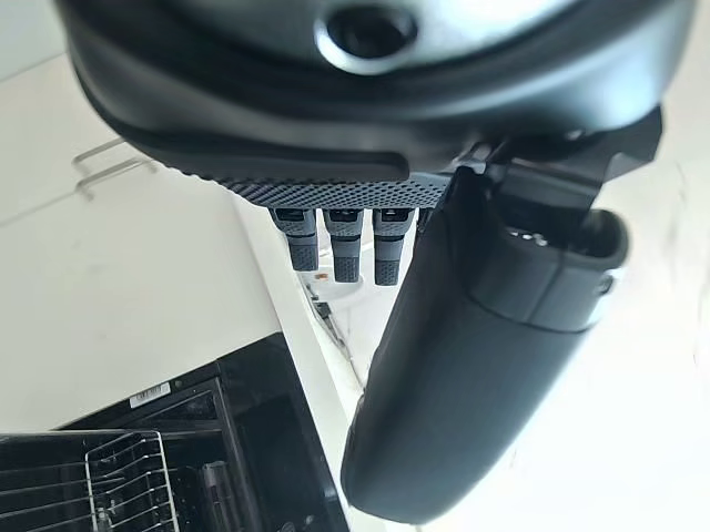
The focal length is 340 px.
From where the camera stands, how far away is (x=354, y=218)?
0.460ft

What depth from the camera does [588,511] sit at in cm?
80.5

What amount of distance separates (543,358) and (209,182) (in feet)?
2.030

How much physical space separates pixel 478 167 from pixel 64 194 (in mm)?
775

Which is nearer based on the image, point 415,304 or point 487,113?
point 487,113

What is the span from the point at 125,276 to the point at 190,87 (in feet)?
1.969

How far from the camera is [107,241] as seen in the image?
0.551 metres

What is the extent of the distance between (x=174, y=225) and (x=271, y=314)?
23.4 centimetres

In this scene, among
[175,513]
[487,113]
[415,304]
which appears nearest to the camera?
[487,113]

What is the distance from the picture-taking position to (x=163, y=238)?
21.39 inches

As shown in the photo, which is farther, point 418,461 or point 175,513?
point 175,513

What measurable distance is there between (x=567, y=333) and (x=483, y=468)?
0.042m

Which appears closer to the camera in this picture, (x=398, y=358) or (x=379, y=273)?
(x=398, y=358)

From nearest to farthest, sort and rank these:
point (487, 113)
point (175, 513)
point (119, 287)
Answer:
point (487, 113) < point (175, 513) < point (119, 287)

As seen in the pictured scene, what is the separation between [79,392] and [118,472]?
133mm

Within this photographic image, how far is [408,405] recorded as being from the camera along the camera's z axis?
2.92 inches

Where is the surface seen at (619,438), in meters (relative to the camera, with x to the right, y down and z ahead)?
(0.615, 0.401, 0.827)

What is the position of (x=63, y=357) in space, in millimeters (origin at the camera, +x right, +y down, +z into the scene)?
(-447, 118, 488)

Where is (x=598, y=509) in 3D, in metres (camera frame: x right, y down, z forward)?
(0.551, 0.564, 0.805)

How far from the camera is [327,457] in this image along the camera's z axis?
0.381 metres

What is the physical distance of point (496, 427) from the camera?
0.238 ft

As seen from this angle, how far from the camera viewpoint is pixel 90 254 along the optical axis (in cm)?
54.5

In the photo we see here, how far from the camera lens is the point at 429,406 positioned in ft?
0.238
